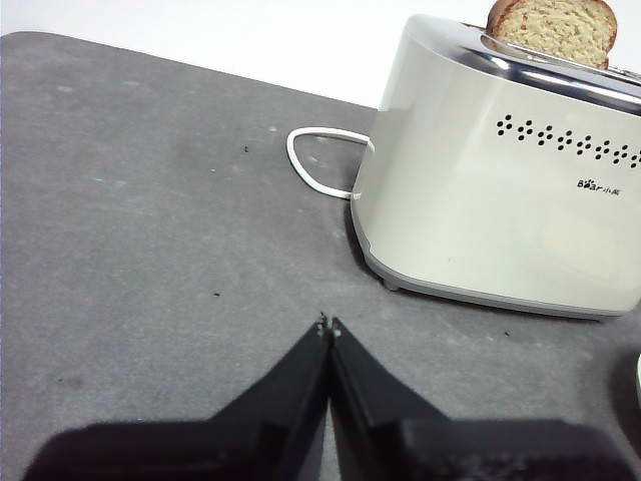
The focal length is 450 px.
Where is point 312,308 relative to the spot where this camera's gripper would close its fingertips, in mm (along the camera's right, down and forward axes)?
(-11, 21, 193)

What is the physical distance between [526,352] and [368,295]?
0.412 ft

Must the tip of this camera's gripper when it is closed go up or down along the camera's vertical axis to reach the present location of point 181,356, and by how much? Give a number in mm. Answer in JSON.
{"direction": "down", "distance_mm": 40}

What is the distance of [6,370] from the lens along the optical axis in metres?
0.232

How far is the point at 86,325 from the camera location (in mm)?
267

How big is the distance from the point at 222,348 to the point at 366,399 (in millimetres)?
208

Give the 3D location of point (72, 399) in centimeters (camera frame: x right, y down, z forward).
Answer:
(-12.8, 7.9, 22.8)

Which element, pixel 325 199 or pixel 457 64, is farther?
pixel 325 199

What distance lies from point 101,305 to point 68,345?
3.4cm

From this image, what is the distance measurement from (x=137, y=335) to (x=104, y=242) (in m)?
0.095

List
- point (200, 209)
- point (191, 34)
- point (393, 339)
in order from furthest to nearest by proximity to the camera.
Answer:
point (191, 34), point (200, 209), point (393, 339)

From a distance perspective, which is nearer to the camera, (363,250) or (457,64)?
(457,64)

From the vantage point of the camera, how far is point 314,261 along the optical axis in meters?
0.372

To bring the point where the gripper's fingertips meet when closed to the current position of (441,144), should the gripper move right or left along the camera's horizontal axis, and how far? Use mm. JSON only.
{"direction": "right", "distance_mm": 72}

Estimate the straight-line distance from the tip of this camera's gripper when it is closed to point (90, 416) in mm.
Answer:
159

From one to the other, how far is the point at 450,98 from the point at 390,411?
238 mm

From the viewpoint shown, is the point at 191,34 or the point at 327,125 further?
the point at 191,34

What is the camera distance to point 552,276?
343 millimetres

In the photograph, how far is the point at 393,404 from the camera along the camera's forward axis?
8.3 centimetres

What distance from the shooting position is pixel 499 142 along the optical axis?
0.280 metres

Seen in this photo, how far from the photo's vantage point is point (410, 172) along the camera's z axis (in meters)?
0.312

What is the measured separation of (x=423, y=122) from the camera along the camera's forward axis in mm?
296

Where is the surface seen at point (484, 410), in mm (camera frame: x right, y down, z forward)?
(98, 107, 288)

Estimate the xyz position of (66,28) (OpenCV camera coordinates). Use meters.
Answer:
(-0.394, -0.320, 0.686)

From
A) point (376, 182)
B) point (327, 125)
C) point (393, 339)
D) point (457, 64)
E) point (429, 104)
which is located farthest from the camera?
point (327, 125)

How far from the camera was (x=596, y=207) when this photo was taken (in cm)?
30.9

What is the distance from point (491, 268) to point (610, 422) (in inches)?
4.98
